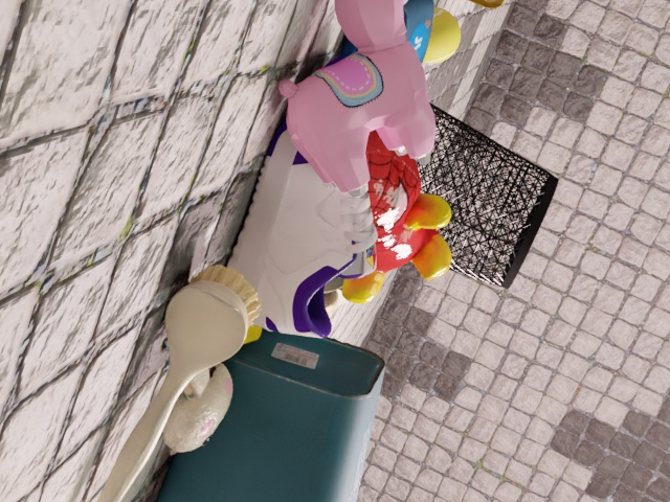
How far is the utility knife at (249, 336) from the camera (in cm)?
80.8
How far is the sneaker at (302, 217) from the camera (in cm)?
79.8
